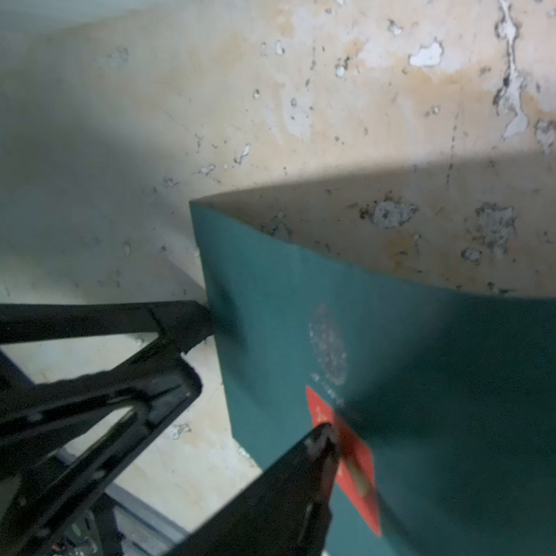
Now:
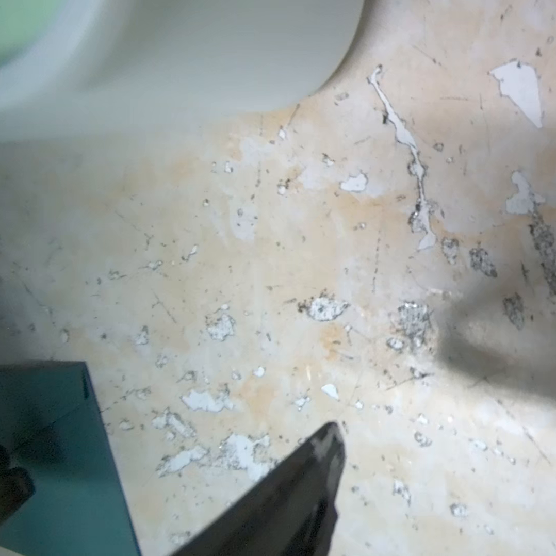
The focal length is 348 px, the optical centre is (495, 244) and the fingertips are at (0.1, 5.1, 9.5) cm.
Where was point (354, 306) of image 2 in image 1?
[424, 211]
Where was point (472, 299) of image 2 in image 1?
out of view
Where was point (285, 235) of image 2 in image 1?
[345, 127]
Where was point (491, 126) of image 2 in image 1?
out of view
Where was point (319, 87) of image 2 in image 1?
out of view
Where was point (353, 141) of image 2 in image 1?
out of view
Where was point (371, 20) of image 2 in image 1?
out of view
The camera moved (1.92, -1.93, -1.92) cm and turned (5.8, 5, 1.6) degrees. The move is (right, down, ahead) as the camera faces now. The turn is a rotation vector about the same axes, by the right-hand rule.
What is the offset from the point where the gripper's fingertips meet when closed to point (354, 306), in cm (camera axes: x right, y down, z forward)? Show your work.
Match in image 1: (424, 211)
Lens distortion: small, but non-square pixels can throw off triangulation
Depth ≈ 12.7 cm
Right of the camera ≈ -5.2 cm
Down from the camera ≈ 2.1 cm
From the fingertips = (right, down, depth) - fingertips = (-5.2, 2.1, 12.7) - (0.1, 5.1, 9.5) = (-5.3, -3.0, 3.2) cm
Between the fingers? no
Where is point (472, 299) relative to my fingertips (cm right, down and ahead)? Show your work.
Match in image 1: out of view, so can't triangulate
Depth ≈ 11.5 cm
Right of the camera = (x - centre x) * depth / focal length = (472 - 495) * 11.5 / 348 = -0.8 cm
Down from the camera = (y - centre y) * depth / focal length = (299 - 244) * 11.5 / 348 = 1.8 cm
From the fingertips = (right, down, depth) - fingertips = (-0.8, 1.8, 11.5) - (0.1, 5.1, 9.5) = (-0.9, -3.3, 2.0) cm
Between the fingers? no
